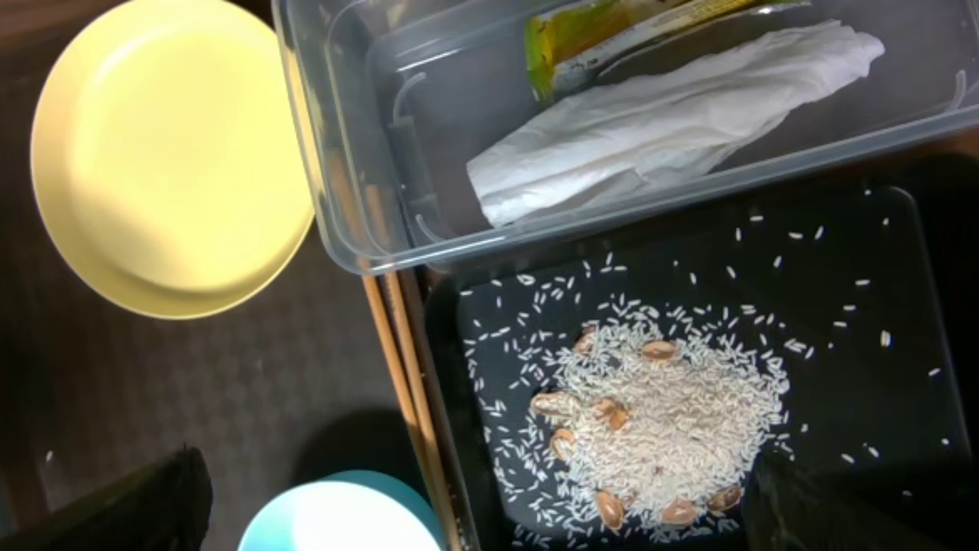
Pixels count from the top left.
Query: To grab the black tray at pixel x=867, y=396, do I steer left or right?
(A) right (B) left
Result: (A)
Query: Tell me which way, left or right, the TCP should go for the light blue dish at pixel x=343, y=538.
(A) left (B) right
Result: (A)
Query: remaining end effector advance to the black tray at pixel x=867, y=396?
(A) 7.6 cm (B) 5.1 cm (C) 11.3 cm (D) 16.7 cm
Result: (D)
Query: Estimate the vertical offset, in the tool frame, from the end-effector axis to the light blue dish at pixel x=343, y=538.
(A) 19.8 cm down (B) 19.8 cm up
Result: (A)
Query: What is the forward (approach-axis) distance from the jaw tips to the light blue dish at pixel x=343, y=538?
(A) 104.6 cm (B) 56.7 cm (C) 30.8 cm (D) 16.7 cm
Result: (D)
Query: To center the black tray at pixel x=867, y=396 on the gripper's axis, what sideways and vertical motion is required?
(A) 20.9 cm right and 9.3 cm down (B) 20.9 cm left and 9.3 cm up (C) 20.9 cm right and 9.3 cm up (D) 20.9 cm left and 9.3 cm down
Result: (A)
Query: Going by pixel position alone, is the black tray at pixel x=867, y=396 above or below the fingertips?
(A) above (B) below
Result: (A)
